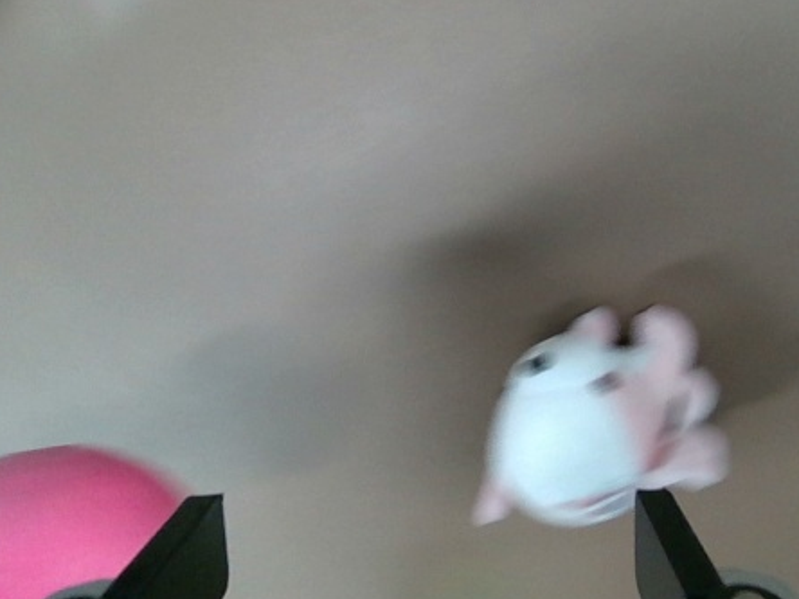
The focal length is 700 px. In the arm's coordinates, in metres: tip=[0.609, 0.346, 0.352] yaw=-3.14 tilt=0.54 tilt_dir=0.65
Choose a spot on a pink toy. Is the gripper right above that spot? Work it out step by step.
Pink toy: at (600, 420)
Where the gripper would land: (689, 134)
Gap right in the image ~ -0.010 m
Gap up in the image ~ -0.133 m
Image right, in the arm's axes = (cos(yaw), sin(yaw)) = (cos(-3.14), sin(-3.14)) = (-1.000, -0.002)
Image up, in the arm's axes = (-sin(yaw), cos(yaw)) = (0.002, -1.000)
Move = gap right * image right + gap up * image up = -0.010 * (-1.000, -0.002) + (-0.133) * (0.002, -1.000) = (0.010, 0.133) m
Goal = tip + move = (0.609, 0.346) + (0.010, 0.133) = (0.619, 0.479) m
Length of the move = sqrt(0.010**2 + 0.133**2) = 0.133 m
Lined up (within 0.02 m)? 0.133 >= 0.02, so no
